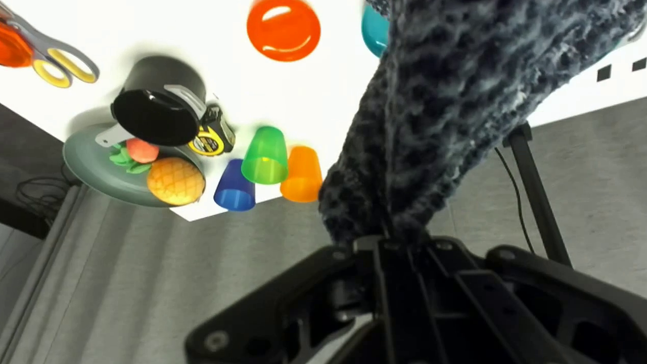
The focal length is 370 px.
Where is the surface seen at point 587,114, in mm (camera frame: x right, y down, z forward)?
(739, -188, 1050)

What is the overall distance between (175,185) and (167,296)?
712mm

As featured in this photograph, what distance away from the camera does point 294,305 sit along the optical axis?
0.10 m

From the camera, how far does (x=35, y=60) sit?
0.54 metres

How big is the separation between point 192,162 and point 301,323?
2.189 ft

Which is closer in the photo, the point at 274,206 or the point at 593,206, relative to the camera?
the point at 593,206

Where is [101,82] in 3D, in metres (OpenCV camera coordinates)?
(-0.342, -0.153, 0.579)

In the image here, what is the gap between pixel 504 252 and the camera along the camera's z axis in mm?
120

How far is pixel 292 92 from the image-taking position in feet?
1.93

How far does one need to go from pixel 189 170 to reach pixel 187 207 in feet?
0.76

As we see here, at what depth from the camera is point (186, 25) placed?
19.48 inches

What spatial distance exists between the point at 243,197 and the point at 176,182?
4.68 inches

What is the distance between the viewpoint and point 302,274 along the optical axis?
111 mm

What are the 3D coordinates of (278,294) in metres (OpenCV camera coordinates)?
(-0.012, 0.030, 0.101)

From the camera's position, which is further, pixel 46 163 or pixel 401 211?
pixel 46 163

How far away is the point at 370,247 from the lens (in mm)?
131

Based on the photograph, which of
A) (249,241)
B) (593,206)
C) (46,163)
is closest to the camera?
(593,206)

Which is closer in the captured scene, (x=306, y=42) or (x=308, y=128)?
(x=306, y=42)

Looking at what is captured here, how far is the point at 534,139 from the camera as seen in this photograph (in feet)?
3.58

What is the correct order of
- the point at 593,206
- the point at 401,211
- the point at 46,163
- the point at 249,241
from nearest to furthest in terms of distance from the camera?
1. the point at 401,211
2. the point at 593,206
3. the point at 249,241
4. the point at 46,163

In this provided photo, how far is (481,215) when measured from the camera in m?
1.03

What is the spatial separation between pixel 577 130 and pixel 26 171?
2.60m

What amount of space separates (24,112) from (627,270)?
1.23 m
